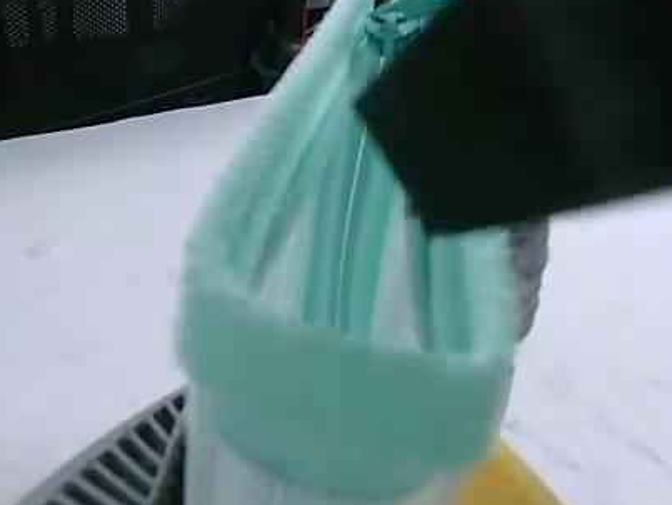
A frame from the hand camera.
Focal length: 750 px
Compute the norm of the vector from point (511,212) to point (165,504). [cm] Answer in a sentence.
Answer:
Measured point to point, point (511,212) and point (165,504) are 6.2cm apart.
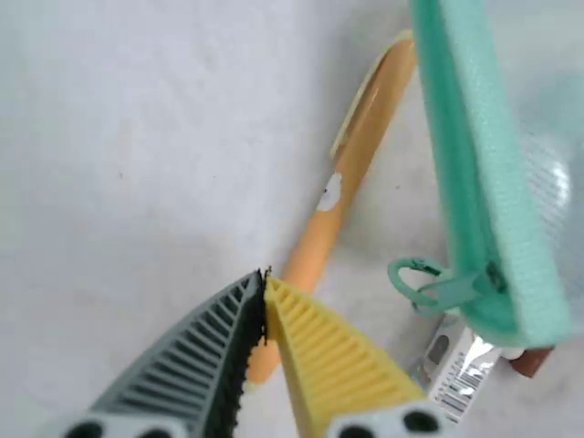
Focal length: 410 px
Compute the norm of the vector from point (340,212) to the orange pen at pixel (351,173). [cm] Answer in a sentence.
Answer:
Measured point to point, point (340,212) and the orange pen at pixel (351,173) are 1.4cm apart.
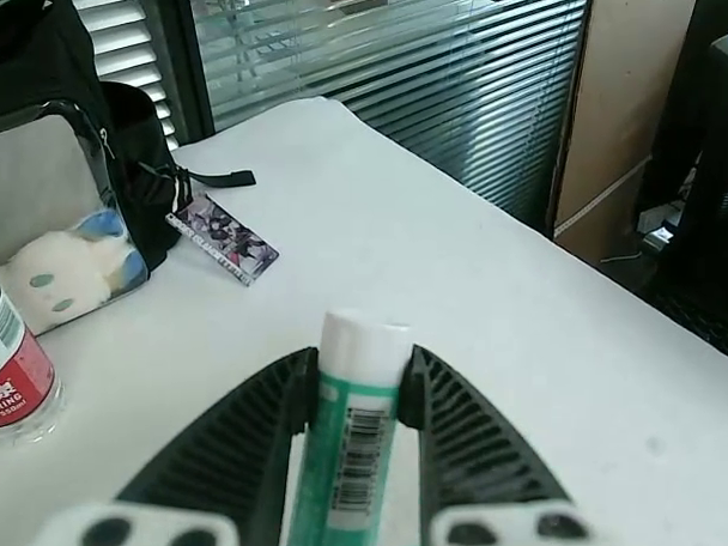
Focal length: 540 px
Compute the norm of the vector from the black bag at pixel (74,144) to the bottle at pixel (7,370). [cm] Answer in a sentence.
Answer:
Measured point to point, the black bag at pixel (74,144) and the bottle at pixel (7,370) are 16.4cm apart.
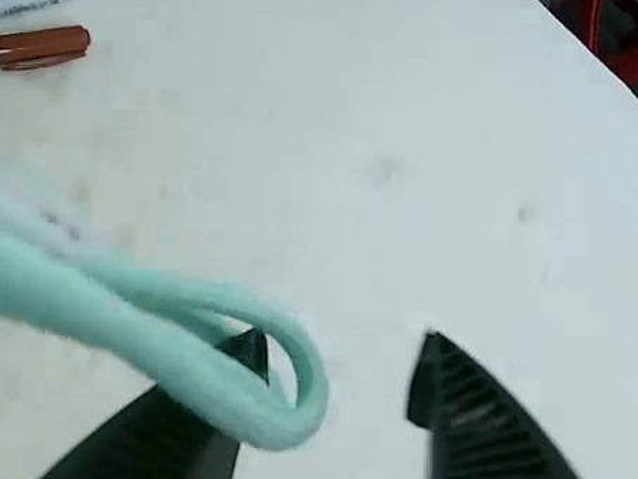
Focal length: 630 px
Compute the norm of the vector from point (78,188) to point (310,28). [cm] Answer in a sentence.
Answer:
Measured point to point, point (78,188) and point (310,28) are 16.8cm apart.
